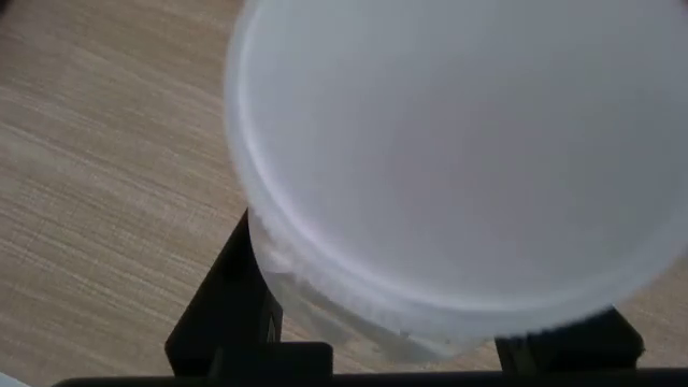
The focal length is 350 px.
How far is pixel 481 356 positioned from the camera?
21.0 cm

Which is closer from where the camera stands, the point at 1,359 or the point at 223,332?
the point at 223,332

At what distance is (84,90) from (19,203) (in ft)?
0.292

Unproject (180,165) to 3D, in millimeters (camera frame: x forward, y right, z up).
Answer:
(237, -111, 18)

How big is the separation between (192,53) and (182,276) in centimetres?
16.3

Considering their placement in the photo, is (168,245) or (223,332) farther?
(168,245)

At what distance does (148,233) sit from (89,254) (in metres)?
0.040

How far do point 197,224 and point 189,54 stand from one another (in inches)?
5.12

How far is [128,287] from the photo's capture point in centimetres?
21.8

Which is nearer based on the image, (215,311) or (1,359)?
(215,311)

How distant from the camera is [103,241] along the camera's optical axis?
0.225 metres

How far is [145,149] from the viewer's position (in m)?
0.240

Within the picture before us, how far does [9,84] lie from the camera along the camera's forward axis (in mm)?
254

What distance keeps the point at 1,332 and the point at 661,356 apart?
401 mm

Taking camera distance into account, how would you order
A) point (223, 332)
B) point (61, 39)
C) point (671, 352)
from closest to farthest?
point (223, 332) → point (671, 352) → point (61, 39)

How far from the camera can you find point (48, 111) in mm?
249

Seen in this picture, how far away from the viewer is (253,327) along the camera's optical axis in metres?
0.073

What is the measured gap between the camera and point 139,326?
0.213m

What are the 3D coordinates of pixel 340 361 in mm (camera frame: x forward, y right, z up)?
(208, -1, -102)

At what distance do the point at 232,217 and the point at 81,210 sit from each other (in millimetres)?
103

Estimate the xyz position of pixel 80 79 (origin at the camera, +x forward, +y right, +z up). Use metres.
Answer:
(0.255, -0.194, 0.083)

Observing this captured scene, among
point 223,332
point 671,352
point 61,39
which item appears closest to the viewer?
point 223,332

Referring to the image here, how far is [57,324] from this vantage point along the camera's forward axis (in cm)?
21.3
